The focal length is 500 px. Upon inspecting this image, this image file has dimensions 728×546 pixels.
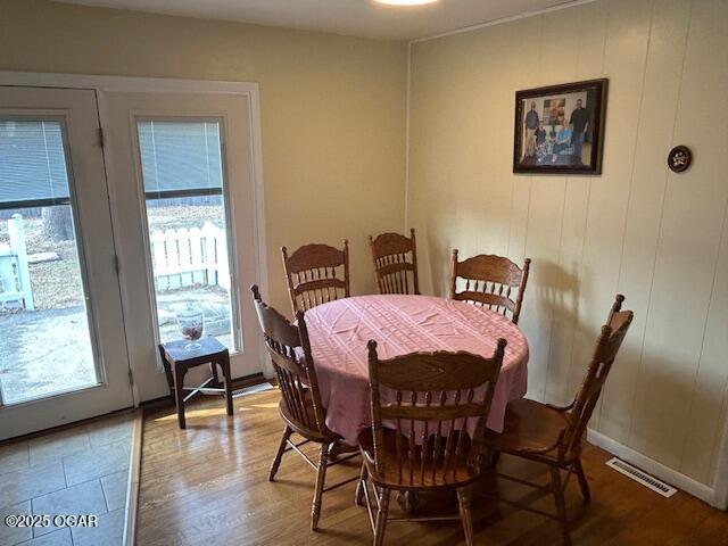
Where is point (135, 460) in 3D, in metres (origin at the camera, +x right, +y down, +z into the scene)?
(-1.20, 0.99, 2.65)

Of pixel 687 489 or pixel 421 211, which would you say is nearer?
pixel 687 489

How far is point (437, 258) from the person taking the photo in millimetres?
3771

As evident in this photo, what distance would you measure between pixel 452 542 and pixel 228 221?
87.7 inches

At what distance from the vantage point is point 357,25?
3.14 m

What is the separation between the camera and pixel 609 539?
7.02ft

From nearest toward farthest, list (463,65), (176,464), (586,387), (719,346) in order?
(586,387), (719,346), (176,464), (463,65)

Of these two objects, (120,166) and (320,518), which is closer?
(320,518)

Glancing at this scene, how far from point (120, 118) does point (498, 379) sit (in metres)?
2.43

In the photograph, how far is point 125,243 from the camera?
116 inches

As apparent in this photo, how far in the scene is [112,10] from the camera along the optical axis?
267 centimetres

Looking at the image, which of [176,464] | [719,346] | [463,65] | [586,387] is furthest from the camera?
[463,65]

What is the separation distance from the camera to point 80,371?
2.97 meters

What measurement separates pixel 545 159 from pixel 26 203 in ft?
9.21

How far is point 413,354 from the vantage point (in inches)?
64.7

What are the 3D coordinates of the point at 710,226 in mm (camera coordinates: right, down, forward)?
(1507, -200, 2189)

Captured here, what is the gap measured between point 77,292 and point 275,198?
1.31 meters

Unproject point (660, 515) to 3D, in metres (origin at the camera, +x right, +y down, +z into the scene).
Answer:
(1.34, 1.10, 2.28)

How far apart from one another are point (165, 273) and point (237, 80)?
1274 mm

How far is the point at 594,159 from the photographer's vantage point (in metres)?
2.59

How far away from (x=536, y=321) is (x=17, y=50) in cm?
315

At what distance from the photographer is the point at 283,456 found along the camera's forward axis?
2.71 metres
